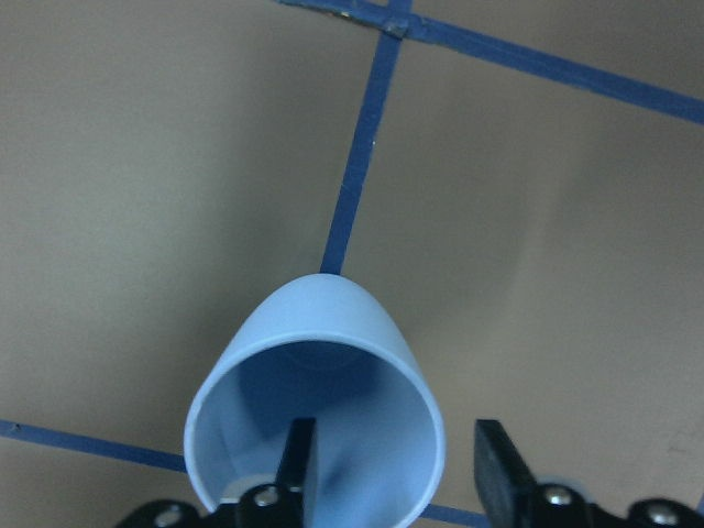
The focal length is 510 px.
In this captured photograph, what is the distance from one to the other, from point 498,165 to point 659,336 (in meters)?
0.13

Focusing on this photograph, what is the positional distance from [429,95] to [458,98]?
1.3cm

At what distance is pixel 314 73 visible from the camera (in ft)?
0.76

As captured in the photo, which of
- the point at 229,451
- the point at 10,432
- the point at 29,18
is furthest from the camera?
the point at 10,432

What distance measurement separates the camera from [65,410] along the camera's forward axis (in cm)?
27.0

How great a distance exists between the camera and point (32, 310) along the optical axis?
0.26 meters

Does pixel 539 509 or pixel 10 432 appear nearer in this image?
pixel 539 509

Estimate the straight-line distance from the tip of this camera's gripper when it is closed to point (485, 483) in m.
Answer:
0.03

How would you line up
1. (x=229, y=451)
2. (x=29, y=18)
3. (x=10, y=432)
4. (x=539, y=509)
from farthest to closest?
(x=10, y=432)
(x=29, y=18)
(x=229, y=451)
(x=539, y=509)

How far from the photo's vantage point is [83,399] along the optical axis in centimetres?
26.9

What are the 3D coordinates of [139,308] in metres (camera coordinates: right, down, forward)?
(-0.110, 0.023, 0.257)

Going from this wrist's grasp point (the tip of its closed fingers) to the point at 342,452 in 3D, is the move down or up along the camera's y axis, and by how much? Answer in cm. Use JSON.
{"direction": "down", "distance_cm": 2.2}

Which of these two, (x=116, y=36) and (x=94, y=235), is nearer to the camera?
(x=116, y=36)

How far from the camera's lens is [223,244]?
25.0 cm

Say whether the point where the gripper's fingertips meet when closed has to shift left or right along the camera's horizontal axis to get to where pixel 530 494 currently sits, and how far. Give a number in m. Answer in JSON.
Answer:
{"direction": "right", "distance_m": 0.027}

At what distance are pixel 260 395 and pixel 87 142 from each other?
0.464ft

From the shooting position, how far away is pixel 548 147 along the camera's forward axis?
0.797 ft

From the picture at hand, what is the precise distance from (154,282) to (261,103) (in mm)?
102

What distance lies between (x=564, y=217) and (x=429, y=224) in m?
0.07

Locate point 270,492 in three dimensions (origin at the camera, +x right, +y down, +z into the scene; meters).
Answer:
(-0.019, 0.050, 0.112)

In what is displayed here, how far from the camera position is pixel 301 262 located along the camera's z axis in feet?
0.83

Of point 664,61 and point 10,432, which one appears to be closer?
point 664,61

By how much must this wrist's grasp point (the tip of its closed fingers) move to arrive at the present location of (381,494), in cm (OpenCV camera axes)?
(-0.3, 2.8, 2.9)

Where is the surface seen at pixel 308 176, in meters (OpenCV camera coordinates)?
(-0.023, -0.041, 0.243)

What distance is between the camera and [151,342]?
0.860 feet

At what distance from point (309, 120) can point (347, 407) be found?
13.6 cm

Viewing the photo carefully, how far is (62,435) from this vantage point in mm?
274
